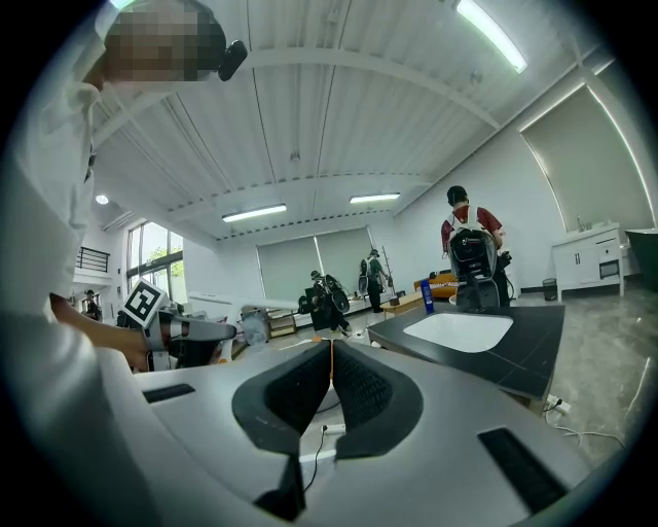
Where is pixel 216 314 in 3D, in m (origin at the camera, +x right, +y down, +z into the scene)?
(-3.126, 1.338, 3.528)

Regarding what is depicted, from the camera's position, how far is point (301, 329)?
3.964 metres

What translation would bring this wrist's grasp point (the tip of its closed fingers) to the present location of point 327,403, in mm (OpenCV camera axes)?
(-33, 1131, 955)

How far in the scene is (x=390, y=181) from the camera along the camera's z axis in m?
2.892

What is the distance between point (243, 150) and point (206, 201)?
4.154 feet

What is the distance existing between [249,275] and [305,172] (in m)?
3.195

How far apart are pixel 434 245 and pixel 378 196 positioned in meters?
2.080

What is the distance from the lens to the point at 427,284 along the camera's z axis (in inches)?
33.79

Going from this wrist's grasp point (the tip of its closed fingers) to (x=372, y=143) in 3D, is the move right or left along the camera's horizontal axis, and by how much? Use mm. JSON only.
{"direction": "right", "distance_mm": 623}

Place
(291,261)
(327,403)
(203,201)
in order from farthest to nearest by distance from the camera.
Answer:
(291,261) > (203,201) > (327,403)

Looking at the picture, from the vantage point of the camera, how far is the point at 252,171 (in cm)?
200.9

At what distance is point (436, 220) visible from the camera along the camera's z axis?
344.2cm

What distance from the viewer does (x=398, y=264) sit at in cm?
489.7

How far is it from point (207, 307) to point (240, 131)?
4.150 meters

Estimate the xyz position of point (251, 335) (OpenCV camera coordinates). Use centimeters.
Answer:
(-193.0, 167.6, 328.9)

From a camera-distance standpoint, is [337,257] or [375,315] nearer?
[375,315]

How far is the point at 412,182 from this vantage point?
2.980 metres

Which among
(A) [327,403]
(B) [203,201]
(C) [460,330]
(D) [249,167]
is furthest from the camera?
(B) [203,201]

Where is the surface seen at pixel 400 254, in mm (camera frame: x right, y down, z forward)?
(2286, -341, 4947)

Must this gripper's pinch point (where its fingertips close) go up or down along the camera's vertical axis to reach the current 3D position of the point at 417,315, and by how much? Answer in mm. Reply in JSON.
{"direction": "down", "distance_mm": 253}

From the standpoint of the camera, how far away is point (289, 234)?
4.430 meters

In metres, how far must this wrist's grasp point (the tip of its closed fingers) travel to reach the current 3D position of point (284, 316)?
4.351

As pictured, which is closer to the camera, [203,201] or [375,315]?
[203,201]

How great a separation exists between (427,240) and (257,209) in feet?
13.768

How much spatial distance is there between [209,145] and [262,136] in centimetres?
67.3

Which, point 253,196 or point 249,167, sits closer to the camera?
point 249,167

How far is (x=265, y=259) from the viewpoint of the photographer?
4.328 meters
